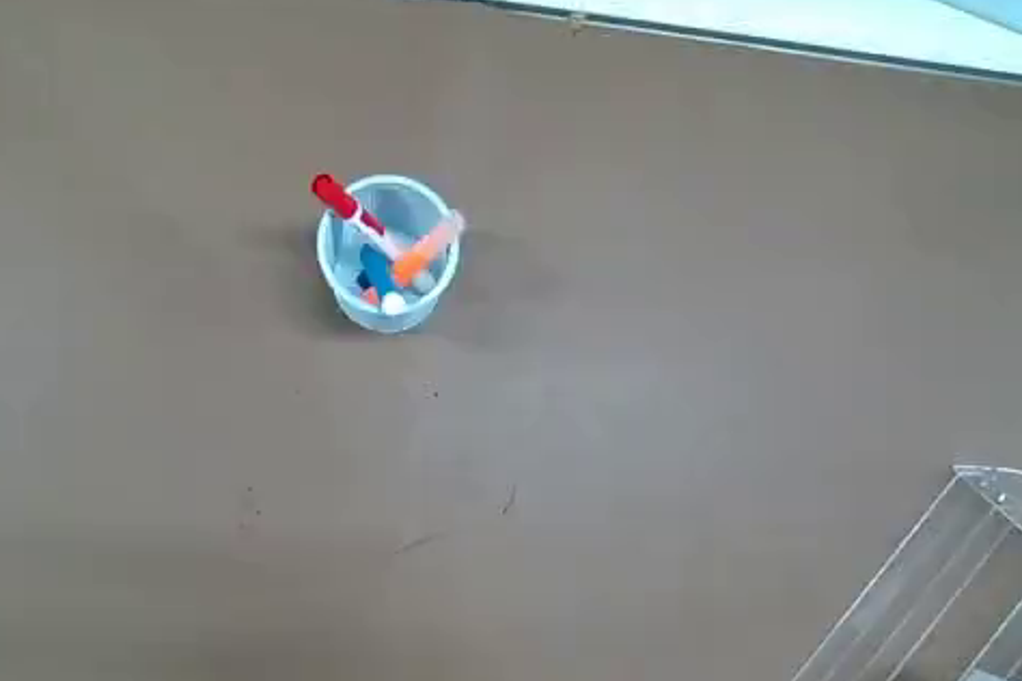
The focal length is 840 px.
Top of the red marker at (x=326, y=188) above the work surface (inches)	5
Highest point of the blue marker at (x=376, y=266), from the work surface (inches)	5
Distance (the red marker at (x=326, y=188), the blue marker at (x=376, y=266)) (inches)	3
